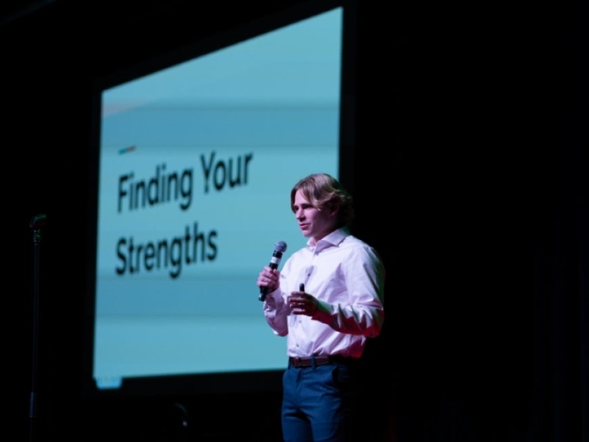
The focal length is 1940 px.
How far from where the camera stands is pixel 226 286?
9367 millimetres

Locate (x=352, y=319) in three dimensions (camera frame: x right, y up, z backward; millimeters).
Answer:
(172, -292, -5728)

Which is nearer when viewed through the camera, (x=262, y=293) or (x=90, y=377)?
(x=262, y=293)

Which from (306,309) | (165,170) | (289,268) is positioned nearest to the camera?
(306,309)

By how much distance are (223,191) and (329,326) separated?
3658mm

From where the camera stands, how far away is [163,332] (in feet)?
32.7

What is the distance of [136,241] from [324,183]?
14.4 ft

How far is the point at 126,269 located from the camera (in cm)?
1057

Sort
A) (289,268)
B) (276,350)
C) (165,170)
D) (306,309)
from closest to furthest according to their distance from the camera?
(306,309)
(289,268)
(276,350)
(165,170)

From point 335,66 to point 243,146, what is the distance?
106 centimetres

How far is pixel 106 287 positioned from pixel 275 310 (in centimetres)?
450

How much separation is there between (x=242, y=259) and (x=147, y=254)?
1264 millimetres

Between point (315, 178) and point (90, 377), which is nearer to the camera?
point (315, 178)

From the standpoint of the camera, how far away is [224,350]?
9.21 metres

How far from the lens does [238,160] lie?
30.9 feet

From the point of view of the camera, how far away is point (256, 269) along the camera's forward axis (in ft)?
29.8

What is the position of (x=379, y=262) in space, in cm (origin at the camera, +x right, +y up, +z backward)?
(27, -13, -618)

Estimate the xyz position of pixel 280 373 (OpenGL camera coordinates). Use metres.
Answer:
(-0.06, -0.68, -8.63)

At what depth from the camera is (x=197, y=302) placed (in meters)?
9.66

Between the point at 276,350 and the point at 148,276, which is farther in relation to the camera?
the point at 148,276

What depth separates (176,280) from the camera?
996cm

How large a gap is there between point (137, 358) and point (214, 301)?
0.89m

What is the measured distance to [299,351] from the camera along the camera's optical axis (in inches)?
239
